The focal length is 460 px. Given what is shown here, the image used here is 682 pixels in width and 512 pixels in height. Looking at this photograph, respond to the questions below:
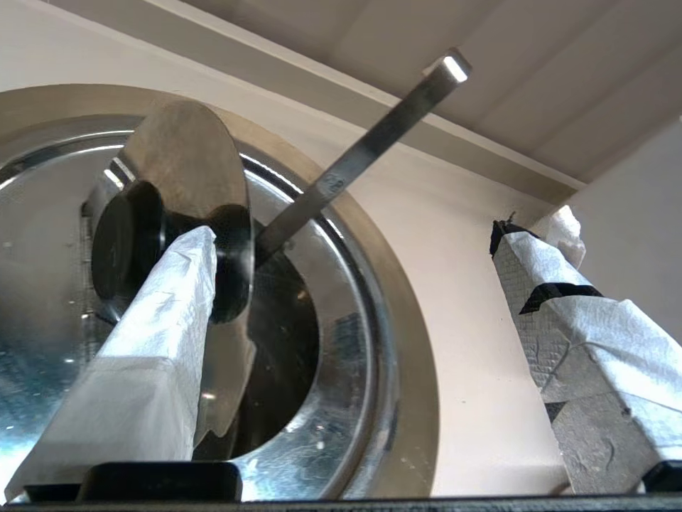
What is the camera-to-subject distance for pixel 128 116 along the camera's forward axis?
9.91 inches

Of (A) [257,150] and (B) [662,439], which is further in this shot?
(A) [257,150]

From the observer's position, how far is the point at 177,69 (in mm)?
304

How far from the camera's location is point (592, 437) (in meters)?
0.079

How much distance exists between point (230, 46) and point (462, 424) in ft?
0.961

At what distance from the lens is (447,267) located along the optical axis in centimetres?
36.2

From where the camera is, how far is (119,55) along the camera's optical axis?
0.285m

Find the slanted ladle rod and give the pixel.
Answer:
(364, 153)

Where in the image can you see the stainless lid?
[7, 298]

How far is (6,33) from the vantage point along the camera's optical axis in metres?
0.253

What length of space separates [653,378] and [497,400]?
27.1 centimetres

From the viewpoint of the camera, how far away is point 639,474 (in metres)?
0.068

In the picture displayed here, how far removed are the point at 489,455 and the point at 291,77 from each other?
0.958ft

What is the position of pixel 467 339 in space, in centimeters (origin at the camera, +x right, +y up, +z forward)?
(9.2, -6.1, 33.9)

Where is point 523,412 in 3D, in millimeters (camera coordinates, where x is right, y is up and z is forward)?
(132, -113, 333)

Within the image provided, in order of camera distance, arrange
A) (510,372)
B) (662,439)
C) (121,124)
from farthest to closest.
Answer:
(510,372) > (121,124) > (662,439)

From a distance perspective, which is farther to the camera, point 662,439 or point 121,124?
point 121,124

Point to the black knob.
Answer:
[118, 242]

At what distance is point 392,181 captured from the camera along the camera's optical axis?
374mm
